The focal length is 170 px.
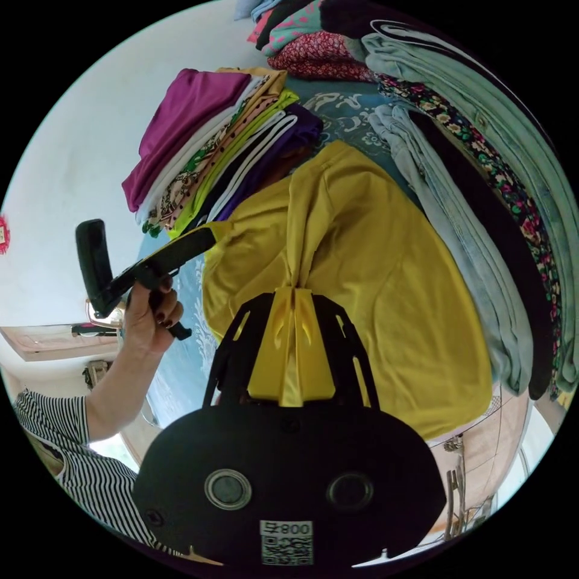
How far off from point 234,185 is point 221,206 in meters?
0.054

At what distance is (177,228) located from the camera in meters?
0.290

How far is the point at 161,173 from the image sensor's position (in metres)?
0.187

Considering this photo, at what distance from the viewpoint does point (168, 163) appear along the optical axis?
0.182 meters

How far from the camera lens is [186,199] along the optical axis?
24.7cm

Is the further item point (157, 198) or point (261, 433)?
point (157, 198)

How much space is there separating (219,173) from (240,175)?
3.9 centimetres

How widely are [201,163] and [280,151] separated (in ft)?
0.456

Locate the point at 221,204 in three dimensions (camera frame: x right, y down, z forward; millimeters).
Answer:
(-143, -180, 295)

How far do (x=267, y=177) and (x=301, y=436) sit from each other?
36.7 centimetres

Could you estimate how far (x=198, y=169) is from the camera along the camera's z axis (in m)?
0.210

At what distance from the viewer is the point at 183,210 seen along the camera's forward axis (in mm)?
263

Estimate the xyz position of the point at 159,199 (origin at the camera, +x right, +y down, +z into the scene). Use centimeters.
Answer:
(-23.5, -16.6, 21.6)

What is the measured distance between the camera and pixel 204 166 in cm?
21.1

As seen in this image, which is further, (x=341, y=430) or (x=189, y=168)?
(x=189, y=168)

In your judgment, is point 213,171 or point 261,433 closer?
point 261,433

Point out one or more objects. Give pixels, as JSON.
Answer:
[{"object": "yellow short sleeve cotton shirt", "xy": [368, 283]}]

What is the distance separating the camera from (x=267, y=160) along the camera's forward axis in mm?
246
